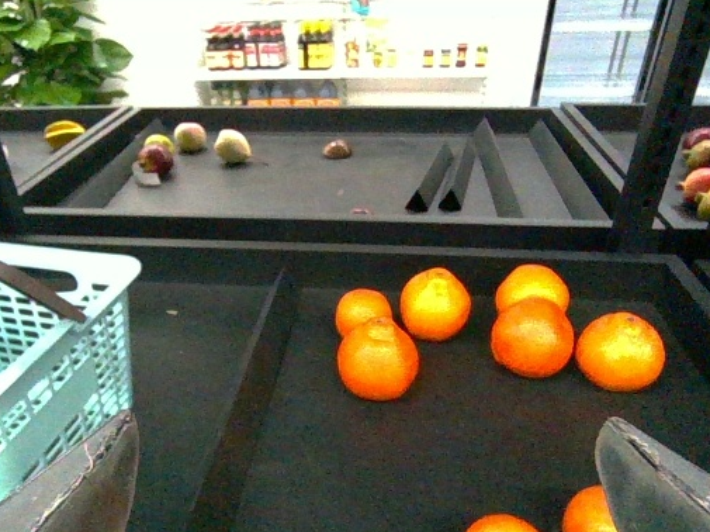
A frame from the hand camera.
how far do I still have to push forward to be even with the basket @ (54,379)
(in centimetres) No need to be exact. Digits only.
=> 30
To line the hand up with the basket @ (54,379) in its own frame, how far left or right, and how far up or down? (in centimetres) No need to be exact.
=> 24 to the left and 22 down
